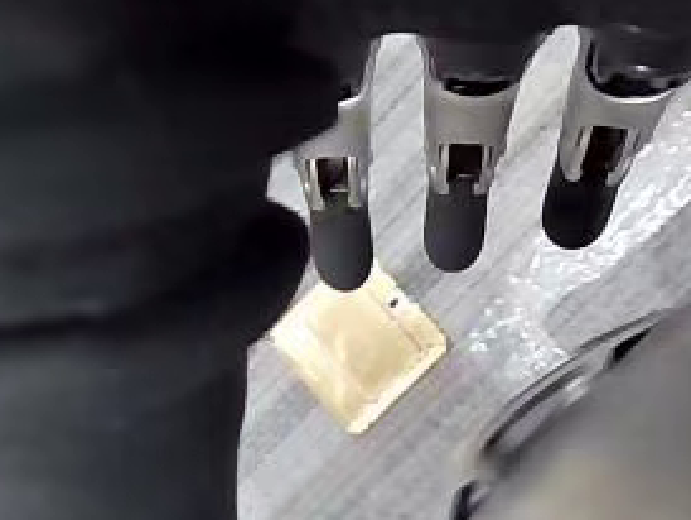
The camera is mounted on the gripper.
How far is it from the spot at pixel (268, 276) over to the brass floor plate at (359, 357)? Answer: The real-world distance between the spot at pixel (268, 276) and the brass floor plate at (359, 357) is approximately 561 mm.
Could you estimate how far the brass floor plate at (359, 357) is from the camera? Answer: Looking through the camera, the brass floor plate at (359, 357) is about 618 mm away.
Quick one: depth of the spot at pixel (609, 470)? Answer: The distance between the camera and the spot at pixel (609, 470) comes out to 118 mm.
